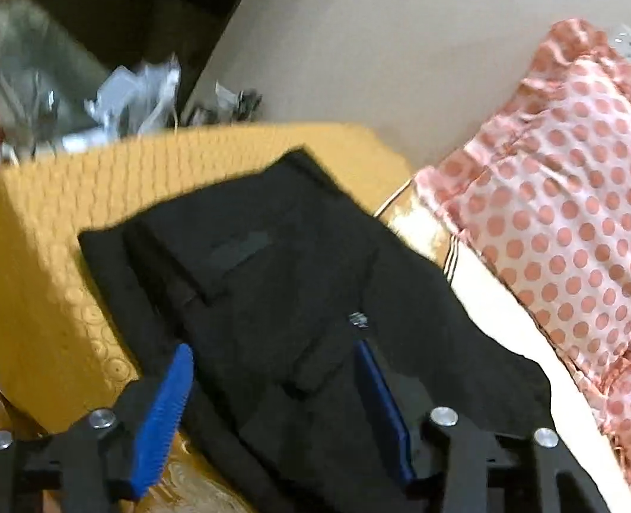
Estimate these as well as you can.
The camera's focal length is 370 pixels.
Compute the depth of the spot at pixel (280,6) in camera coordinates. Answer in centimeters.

65.4cm

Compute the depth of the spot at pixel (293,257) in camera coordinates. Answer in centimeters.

20.6cm

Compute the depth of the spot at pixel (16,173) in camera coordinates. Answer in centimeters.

15.6cm

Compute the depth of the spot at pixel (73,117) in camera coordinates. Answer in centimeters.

63.6cm

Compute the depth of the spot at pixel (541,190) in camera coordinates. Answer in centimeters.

45.3cm

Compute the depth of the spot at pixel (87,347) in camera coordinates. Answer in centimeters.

13.4cm

